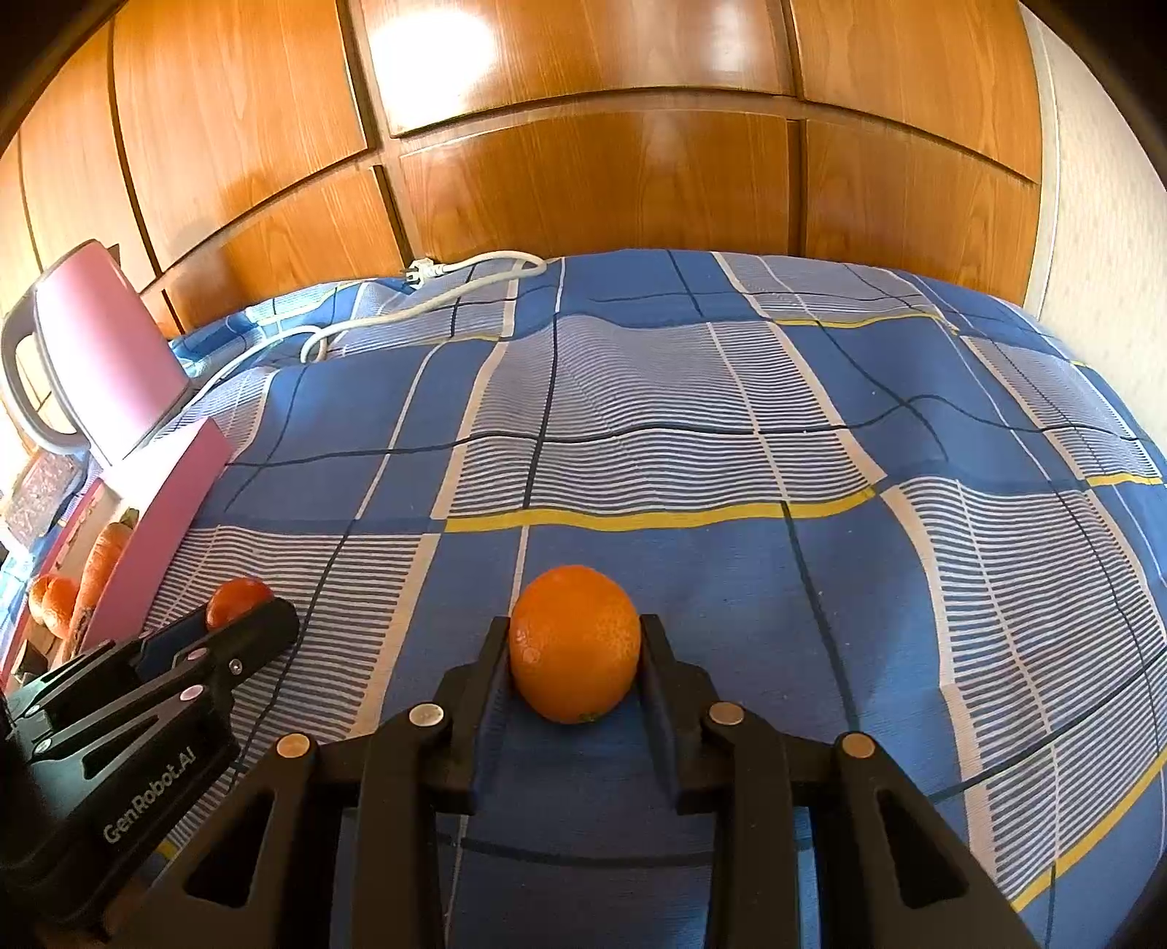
[request] Cutting a strip off one side of this photo to lose the orange seen at <573, 620> but keep the red tomato seen at <241, 594>, which side should I cut, left or right?
1. left
2. right
[reply] 2
[request] If the red tomato seen at <241, 594> were exchanged with the orange seen at <573, 620>, would the red tomato seen at <241, 594> have to travel rightward in the camera's view?
1. no
2. yes
[reply] 2
